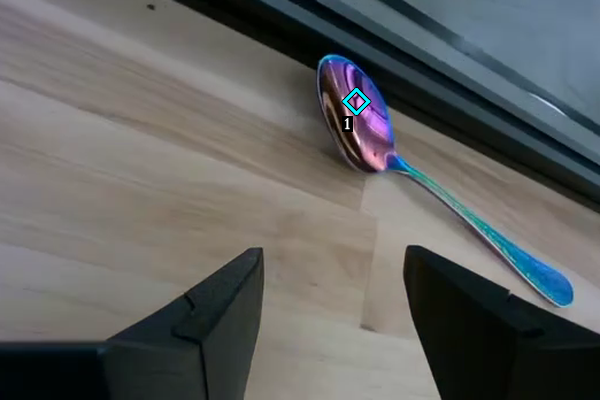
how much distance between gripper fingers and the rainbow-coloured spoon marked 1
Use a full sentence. From the end effector fingertips to the rainbow-coloured spoon marked 1 it is 61 millimetres.
